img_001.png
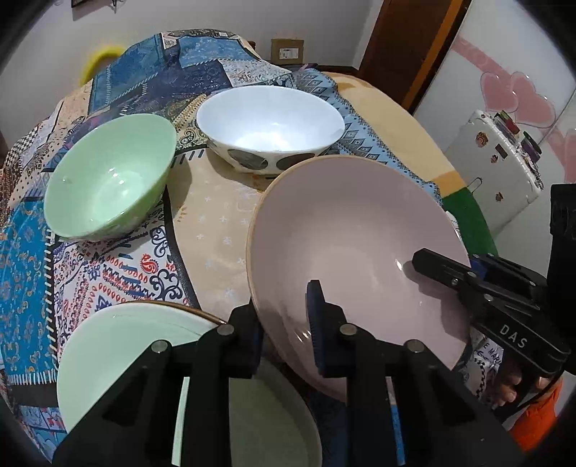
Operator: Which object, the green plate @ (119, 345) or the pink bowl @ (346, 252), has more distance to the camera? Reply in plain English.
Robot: Between the green plate @ (119, 345) and the pink bowl @ (346, 252), the object deeper in the scene is the pink bowl.
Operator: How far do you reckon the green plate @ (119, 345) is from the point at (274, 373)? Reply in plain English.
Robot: A straight line from the green plate @ (119, 345) to the point at (274, 373) would be 104 mm long.
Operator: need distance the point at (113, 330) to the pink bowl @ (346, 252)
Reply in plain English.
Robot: The straight-line distance between the point at (113, 330) and the pink bowl @ (346, 252) is 175 mm.
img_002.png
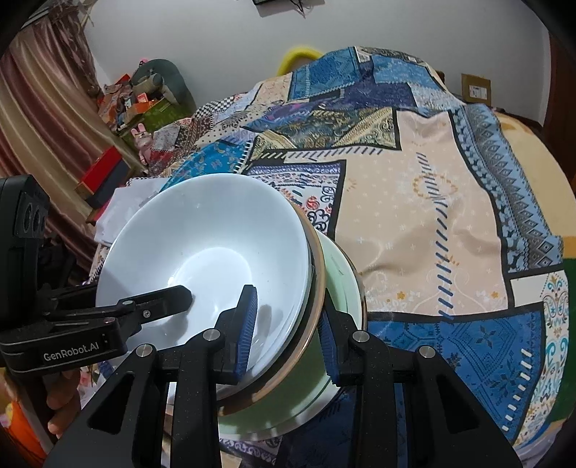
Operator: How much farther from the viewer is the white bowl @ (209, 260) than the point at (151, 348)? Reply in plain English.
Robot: The camera's distance to the white bowl @ (209, 260) is greater than its distance to the point at (151, 348) by 101 mm.
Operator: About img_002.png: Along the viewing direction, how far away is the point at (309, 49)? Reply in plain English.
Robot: The distance between the lens and the point at (309, 49) is 1103 mm.
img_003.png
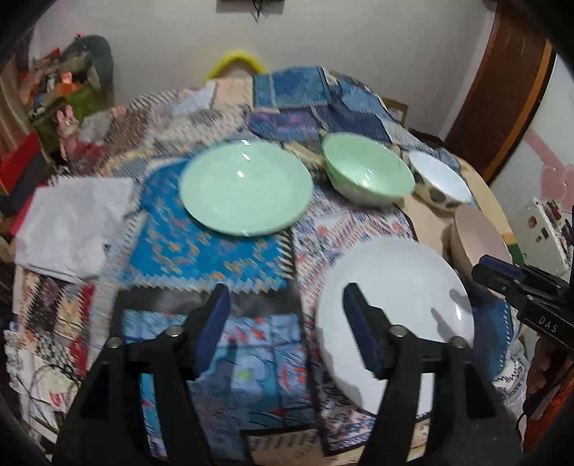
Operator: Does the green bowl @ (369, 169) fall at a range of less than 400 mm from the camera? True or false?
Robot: true
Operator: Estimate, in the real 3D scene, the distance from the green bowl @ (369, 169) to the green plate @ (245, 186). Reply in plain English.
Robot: A straight line from the green bowl @ (369, 169) to the green plate @ (245, 186) would be 204 mm long.
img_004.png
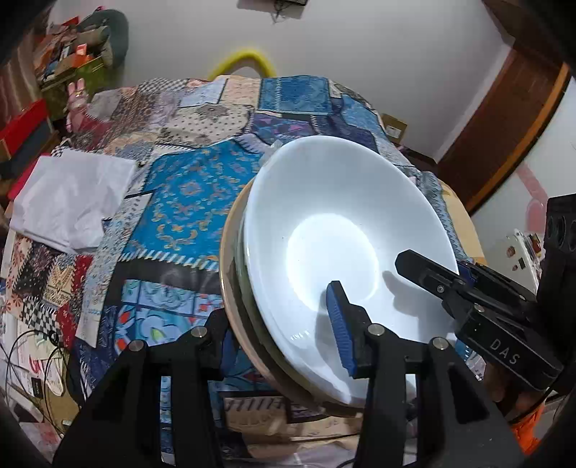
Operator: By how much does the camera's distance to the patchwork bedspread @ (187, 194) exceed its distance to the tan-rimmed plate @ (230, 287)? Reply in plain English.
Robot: The distance from the camera to the patchwork bedspread @ (187, 194) minus the distance to the tan-rimmed plate @ (230, 287) comes out to 218 mm.
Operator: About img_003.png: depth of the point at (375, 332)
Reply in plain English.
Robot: The point at (375, 332) appears at a camera distance of 71 mm.
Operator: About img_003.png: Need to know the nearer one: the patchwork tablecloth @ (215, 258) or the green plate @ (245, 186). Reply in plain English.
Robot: In the comparison between the patchwork tablecloth @ (215, 258) and the green plate @ (245, 186), the closer to the camera is the patchwork tablecloth.
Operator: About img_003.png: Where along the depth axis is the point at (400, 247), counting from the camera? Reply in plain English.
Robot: The point at (400, 247) is at a depth of 232 mm.
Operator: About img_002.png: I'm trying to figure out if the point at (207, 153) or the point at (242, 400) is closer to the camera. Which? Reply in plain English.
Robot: Between the point at (207, 153) and the point at (242, 400), the one that comes first in depth is the point at (242, 400).
